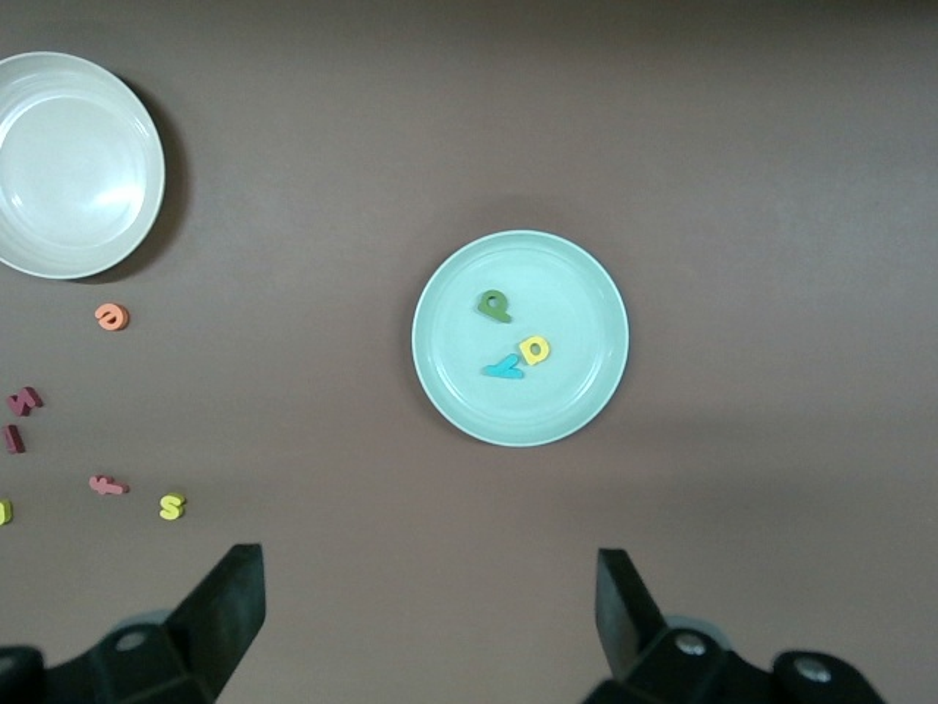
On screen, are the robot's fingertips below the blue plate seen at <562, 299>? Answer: Yes.
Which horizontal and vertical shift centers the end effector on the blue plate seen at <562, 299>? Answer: 0.099 m right and 0.067 m up.
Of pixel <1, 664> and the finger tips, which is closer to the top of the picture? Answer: The finger tips.
